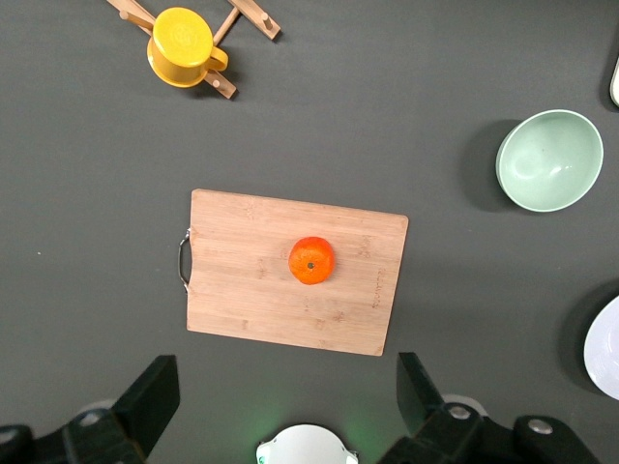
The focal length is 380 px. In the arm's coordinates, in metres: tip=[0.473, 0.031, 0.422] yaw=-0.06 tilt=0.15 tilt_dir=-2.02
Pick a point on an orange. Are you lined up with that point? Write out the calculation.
Orange: at (312, 258)
Spot straight below the gripper: (320, 215)
Gap right in the picture ≈ -0.010 m
Gap up in the picture ≈ -0.051 m
Picture right, in the arm's axes = (cos(yaw), sin(yaw)) = (cos(-0.06), sin(-0.06)) = (0.998, -0.060)
Picture up, in the arm's axes = (-sin(yaw), cos(yaw)) = (0.060, 0.998)
Move = gap right × picture right + gap up × picture up = -0.010 × (0.998, -0.060) + (-0.051) × (0.060, 0.998) = (-0.013, -0.050) m
New position = tip + move = (0.473, 0.031) + (-0.013, -0.050) = (0.460, -0.019) m
Length of the move = √((-0.013)² + (-0.050)²) = 0.052 m
Lined up (within 0.02 m)? 0.052 ≥ 0.02, so no
